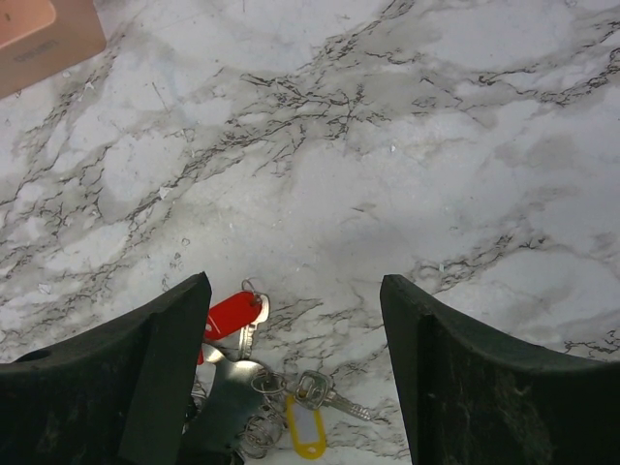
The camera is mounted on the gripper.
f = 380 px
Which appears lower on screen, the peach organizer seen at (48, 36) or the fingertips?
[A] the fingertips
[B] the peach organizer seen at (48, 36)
A
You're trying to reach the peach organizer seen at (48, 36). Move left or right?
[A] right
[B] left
B
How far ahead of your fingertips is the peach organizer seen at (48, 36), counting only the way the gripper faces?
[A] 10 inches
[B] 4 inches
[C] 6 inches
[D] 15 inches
C
